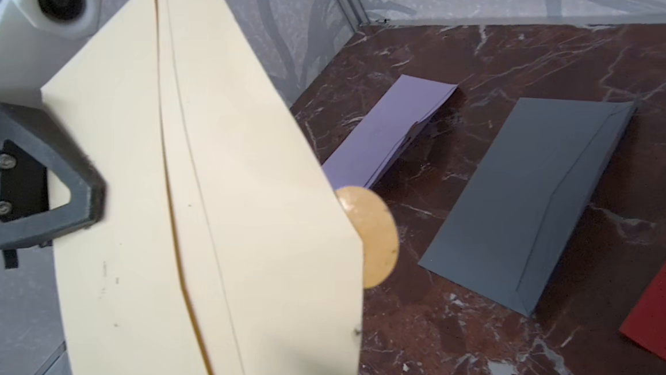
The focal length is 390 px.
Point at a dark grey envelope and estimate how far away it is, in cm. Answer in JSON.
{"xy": [537, 203], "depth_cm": 36.0}
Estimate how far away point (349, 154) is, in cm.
55.3
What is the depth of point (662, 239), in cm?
29.1
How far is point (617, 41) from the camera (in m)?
0.42
